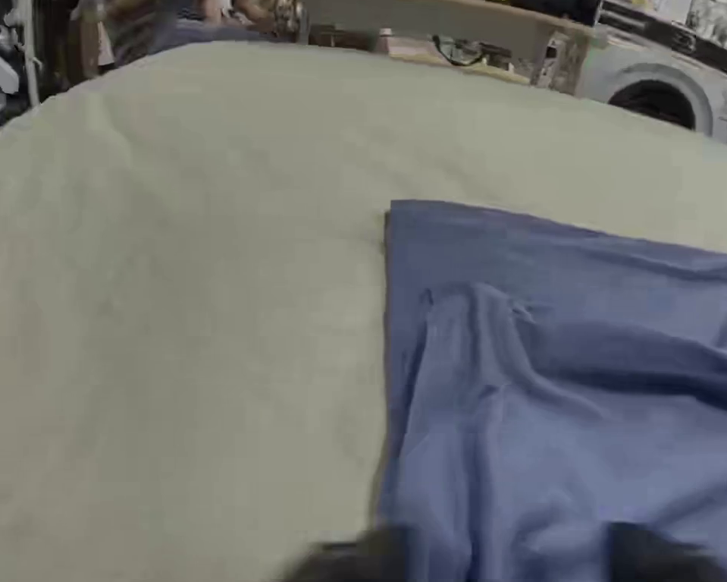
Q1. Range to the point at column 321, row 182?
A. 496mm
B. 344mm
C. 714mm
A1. B. 344mm

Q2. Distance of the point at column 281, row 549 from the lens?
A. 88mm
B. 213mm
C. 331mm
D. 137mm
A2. D. 137mm

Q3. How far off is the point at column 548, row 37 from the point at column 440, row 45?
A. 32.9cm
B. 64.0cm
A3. B. 64.0cm

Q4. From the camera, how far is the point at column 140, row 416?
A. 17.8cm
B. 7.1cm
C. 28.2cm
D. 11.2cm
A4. A. 17.8cm

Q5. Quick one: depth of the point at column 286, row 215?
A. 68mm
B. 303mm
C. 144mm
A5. B. 303mm

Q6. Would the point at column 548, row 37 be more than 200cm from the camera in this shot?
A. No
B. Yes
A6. A. No

